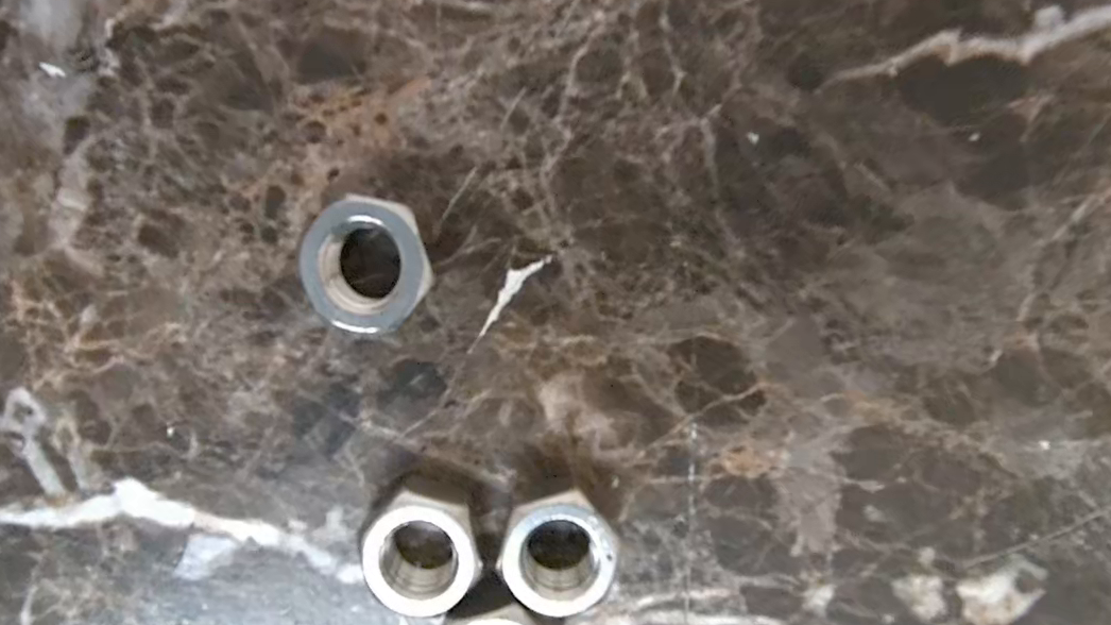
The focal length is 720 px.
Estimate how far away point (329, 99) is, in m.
0.127
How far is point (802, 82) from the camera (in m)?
0.125
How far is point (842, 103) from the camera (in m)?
0.126
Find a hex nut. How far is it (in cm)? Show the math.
Pixel: (417, 546)
Edge pixels: (405, 481), (430, 615)
Apparent span = √((430 − 405)² + (615 − 481)²) = 136 px
True span ≈ 2.4 cm
Distance from the camera = focal length × true span ÷ apparent span = 720 × 2.4 ÷ 136 = 12.7 cm
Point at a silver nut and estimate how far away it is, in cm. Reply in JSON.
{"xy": [361, 241], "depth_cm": 13.0}
